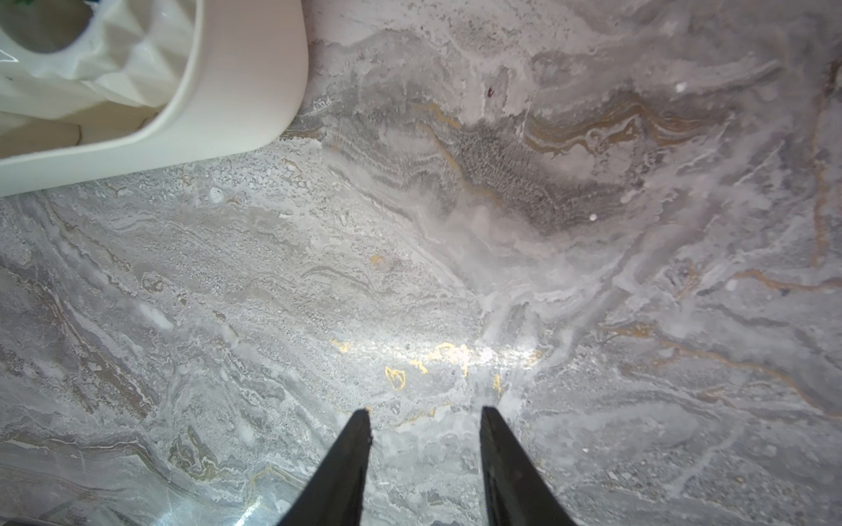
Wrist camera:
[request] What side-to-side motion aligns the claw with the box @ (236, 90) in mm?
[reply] left: 76
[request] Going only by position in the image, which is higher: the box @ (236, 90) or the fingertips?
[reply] the box @ (236, 90)
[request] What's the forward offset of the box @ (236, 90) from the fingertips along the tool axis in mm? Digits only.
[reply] 73
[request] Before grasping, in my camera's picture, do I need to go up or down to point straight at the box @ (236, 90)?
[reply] up
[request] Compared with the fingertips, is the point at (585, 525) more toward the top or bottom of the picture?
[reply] bottom
